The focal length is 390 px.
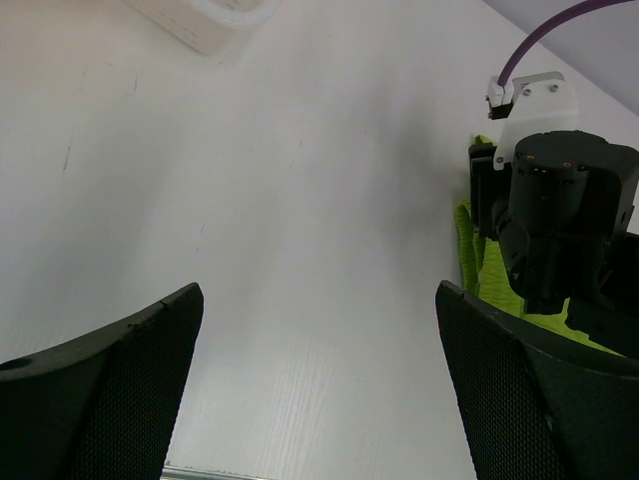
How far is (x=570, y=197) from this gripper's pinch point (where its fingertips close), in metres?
0.176

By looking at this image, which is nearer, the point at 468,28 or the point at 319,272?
the point at 319,272

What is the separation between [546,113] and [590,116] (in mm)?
490

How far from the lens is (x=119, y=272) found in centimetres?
31.9

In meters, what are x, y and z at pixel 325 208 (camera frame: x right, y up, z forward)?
(0.004, 0.034, 0.412)

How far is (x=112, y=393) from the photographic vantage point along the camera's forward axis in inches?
3.39

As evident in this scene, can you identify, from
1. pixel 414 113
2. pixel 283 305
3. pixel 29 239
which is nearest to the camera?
pixel 29 239

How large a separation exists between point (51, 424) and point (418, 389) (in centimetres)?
40.1

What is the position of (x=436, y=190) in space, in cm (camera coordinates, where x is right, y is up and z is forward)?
(14.2, 6.2, 48.2)

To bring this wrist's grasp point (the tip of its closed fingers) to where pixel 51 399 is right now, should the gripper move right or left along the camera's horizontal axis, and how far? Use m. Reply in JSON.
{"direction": "left", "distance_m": 0.045}

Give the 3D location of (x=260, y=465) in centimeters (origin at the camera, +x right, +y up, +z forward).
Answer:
(-5.4, -19.6, 33.7)

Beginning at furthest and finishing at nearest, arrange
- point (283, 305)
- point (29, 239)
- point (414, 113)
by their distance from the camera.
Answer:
point (414, 113) → point (283, 305) → point (29, 239)

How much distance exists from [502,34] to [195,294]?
661 millimetres

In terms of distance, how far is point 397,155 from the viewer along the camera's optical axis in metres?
0.468

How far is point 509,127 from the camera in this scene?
11.98 inches

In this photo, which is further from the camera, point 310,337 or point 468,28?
point 468,28

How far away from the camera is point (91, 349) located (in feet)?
0.278

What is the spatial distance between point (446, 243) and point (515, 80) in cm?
20.9

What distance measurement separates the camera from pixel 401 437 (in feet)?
1.305

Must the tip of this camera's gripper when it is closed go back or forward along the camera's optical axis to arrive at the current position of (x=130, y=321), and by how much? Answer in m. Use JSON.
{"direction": "back", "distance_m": 0.045}

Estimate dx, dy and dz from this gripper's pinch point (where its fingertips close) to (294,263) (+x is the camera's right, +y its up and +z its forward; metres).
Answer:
(-0.026, -0.005, 0.235)

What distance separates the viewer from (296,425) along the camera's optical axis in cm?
35.6

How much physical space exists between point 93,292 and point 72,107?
0.518ft

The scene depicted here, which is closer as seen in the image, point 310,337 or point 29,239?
point 29,239

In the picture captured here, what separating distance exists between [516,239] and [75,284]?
13.21 inches

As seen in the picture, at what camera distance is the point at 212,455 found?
32.3 centimetres

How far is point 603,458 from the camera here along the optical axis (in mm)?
65
